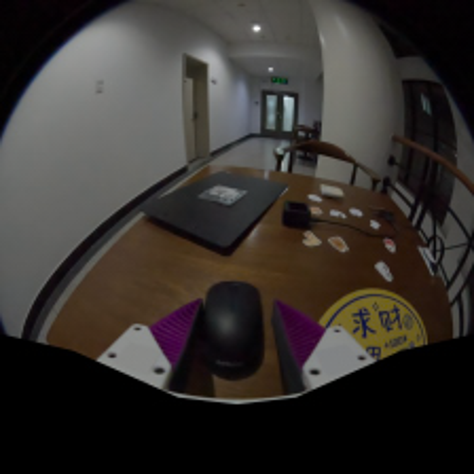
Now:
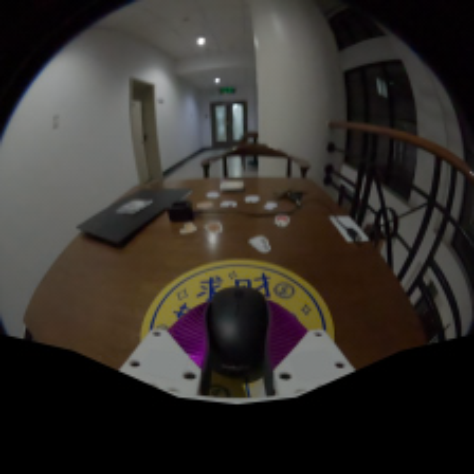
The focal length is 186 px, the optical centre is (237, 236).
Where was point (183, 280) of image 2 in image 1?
[334, 312]
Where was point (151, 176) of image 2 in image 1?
[197, 155]
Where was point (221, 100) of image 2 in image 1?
[272, 89]
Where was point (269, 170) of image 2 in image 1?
[328, 170]
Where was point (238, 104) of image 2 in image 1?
[289, 96]
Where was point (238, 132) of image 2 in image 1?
[288, 123]
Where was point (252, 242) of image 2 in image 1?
[378, 268]
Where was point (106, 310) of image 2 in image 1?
hidden
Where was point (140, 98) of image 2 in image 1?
[193, 76]
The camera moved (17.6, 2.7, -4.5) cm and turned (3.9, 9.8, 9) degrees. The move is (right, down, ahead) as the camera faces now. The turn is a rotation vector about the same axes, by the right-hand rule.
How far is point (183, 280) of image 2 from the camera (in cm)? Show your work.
In image 1: (334, 312)
Lens distortion: too large to triangulate
Depth ≈ 24.7 cm
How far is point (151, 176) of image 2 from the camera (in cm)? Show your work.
In image 1: (197, 155)
Lens distortion: too large to triangulate
Depth ≈ 345.2 cm
